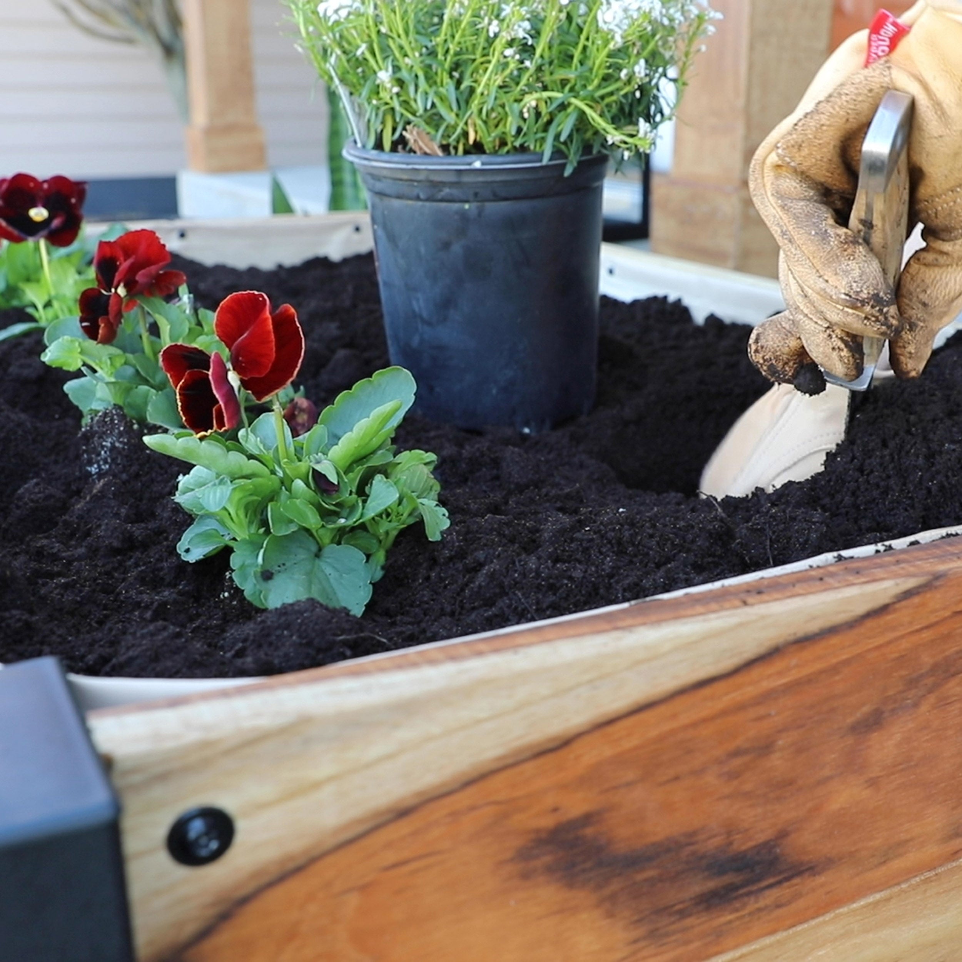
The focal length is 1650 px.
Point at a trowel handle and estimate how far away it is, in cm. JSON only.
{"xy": [883, 194], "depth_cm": 76.3}
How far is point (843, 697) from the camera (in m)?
0.688
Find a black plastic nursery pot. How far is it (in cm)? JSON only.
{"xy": [489, 281], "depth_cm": 102.6}
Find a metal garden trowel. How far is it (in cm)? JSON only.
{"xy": [822, 416], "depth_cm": 90.3}
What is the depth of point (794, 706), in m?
0.679
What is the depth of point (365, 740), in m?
0.624
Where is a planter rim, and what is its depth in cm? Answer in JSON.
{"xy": [461, 162], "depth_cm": 98.5}
